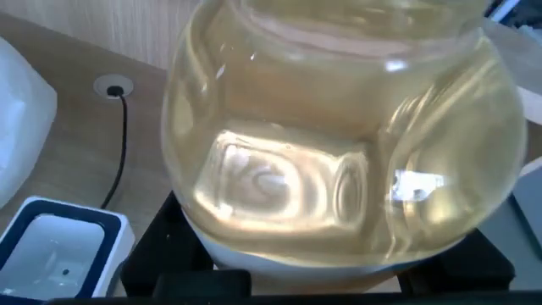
Of the spot at pixel (58, 124) and the grommet at (113, 86), the camera is closer to the spot at pixel (58, 124).
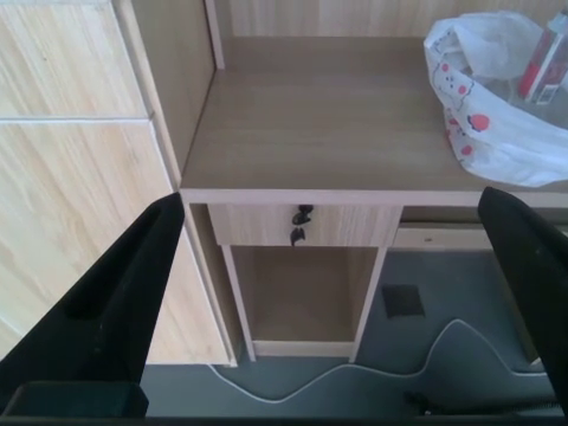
Of the spot at pixel (146, 103) and the spot at pixel (269, 399), the camera is closer to the spot at pixel (146, 103).
